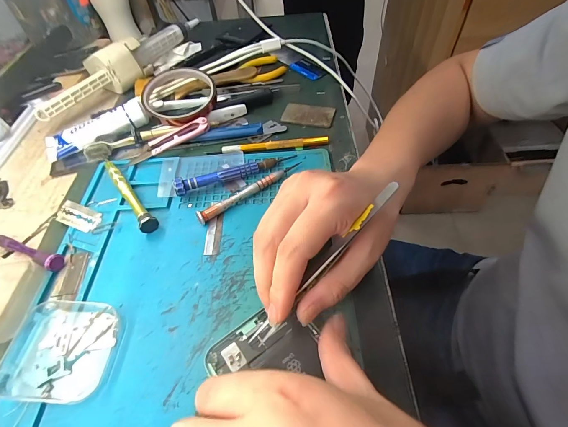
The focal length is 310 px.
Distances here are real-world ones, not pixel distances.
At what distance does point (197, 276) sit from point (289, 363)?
10.0 cm

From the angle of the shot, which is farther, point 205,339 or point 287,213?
point 205,339

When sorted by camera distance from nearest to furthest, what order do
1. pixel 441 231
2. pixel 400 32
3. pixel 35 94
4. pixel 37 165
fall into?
pixel 37 165, pixel 35 94, pixel 400 32, pixel 441 231

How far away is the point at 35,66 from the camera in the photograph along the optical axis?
1.476ft

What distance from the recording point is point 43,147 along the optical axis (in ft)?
1.188

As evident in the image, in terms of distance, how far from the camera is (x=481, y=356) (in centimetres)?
34.6

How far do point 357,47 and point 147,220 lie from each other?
1.578 m

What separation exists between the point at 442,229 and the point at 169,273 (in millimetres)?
1111

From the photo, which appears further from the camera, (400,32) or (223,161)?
(400,32)

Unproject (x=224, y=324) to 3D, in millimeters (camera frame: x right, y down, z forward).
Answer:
(-43, 81, 225)

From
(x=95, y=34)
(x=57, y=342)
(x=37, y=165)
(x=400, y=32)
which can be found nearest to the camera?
(x=57, y=342)

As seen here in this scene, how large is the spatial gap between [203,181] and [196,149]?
0.222 feet

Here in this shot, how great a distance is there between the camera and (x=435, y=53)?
72.0cm

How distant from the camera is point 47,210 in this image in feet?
1.018

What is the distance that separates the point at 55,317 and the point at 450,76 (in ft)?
1.394

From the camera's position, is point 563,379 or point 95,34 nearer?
point 563,379

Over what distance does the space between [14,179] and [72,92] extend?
12.2 cm

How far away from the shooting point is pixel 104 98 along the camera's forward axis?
0.436 m

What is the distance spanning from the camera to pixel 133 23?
50.0 cm

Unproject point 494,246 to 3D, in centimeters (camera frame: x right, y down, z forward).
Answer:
(73.1, 11.5, 107.4)

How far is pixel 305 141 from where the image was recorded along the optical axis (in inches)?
13.09

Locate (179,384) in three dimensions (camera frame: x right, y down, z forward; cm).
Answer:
(-6.9, 11.2, 20.3)

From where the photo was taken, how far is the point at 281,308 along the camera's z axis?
18.2 centimetres
